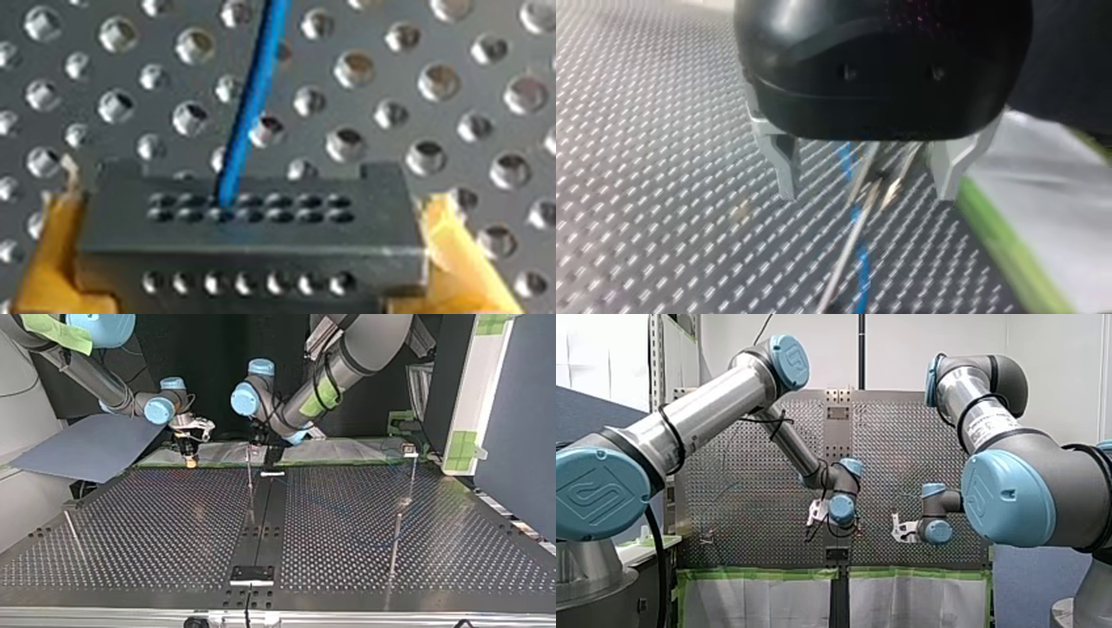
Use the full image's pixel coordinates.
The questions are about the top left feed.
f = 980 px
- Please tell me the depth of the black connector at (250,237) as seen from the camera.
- 0.119 m.
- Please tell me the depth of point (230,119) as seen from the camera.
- 0.249 m.
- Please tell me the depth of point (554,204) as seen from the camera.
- 0.246 m.
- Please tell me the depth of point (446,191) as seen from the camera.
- 0.248 m.
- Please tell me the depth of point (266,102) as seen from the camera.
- 0.246 m.
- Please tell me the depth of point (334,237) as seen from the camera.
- 0.119 m.
